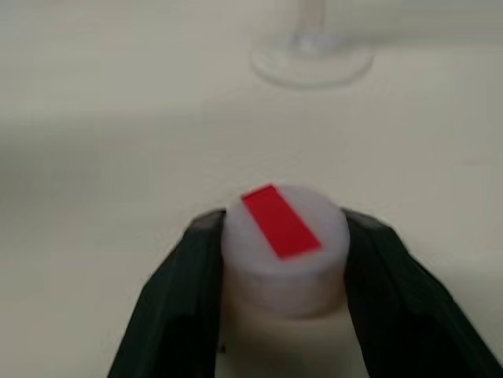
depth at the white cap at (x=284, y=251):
8 centimetres
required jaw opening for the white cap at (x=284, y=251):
3 centimetres
